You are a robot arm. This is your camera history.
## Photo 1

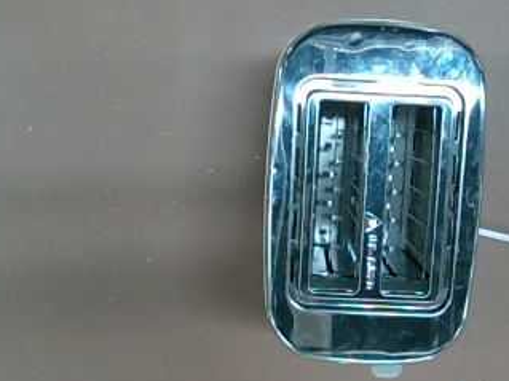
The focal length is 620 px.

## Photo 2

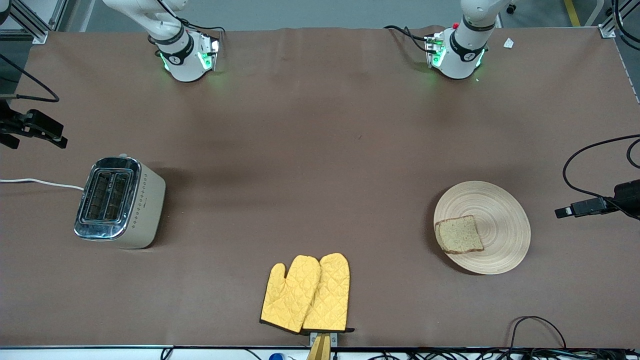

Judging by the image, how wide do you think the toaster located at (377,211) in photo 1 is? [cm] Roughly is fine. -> 16 centimeters.
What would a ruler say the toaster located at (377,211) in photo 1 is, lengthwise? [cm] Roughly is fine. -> 25 centimeters.
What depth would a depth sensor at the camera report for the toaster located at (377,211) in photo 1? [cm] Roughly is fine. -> 45 centimeters.
